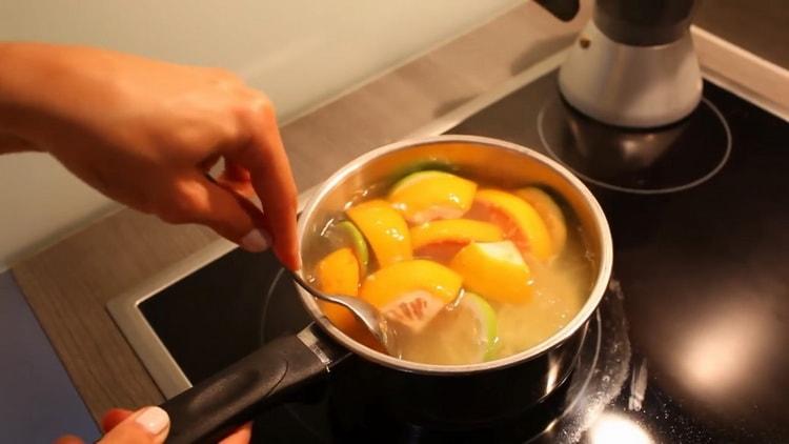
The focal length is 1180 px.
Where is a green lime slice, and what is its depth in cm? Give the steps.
Position in the image: (456, 335)
Edge pixels: (402, 356), (497, 320)
Size in the image = √((497 − 402)² + (356 − 320)²) = 102 px
Physical size ≈ 5.8 cm
Distance from the camera = focal length × physical size / size in the image = 1180 × 5.8 / 102 = 67.1 cm
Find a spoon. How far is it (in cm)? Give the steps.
Position in the image: (356, 309)
Edge pixels: (285, 267), (392, 336)
Size in the image = √((392 − 285)² + (336 − 267)²) = 127 px
Physical size ≈ 7.1 cm
Distance from the camera = focal length × physical size / size in the image = 1180 × 7.1 / 127 = 66.0 cm
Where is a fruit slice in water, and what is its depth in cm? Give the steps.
Position in the image: (411, 291)
Edge pixels: (360, 296), (460, 287)
Size in the image = √((460 − 360)² + (296 − 287)²) = 100 px
Physical size ≈ 5.8 cm
Distance from the camera = focal length × physical size / size in the image = 1180 × 5.8 / 100 = 68.4 cm
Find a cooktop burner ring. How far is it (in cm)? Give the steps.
Position in the image: (631, 141)
Edge pixels: (541, 141), (728, 156)
Size in the image = √((728 − 541)² + (156 − 141)²) = 188 px
Physical size ≈ 13.8 cm
Distance from the camera = focal length × physical size / size in the image = 1180 × 13.8 / 188 = 86.6 cm
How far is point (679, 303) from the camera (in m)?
0.756
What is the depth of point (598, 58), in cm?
86.2
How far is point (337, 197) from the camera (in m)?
0.739
